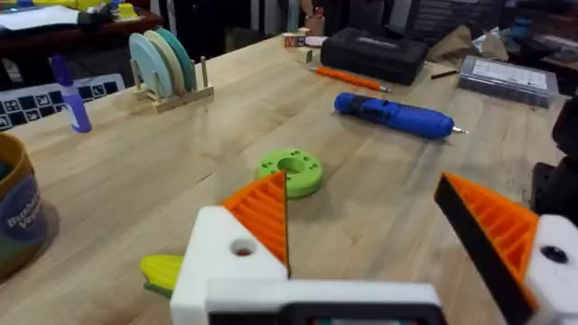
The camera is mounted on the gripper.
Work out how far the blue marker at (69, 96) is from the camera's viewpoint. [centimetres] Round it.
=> The blue marker at (69, 96) sits about 49 centimetres away.
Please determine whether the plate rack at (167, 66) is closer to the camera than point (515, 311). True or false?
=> False.
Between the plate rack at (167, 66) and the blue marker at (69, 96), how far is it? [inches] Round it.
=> I get 6 inches.
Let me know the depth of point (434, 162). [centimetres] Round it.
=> Its depth is about 51 centimetres.
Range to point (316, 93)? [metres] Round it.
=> 0.69 metres or so.
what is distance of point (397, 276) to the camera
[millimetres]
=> Point (397, 276) sits about 342 millimetres away.
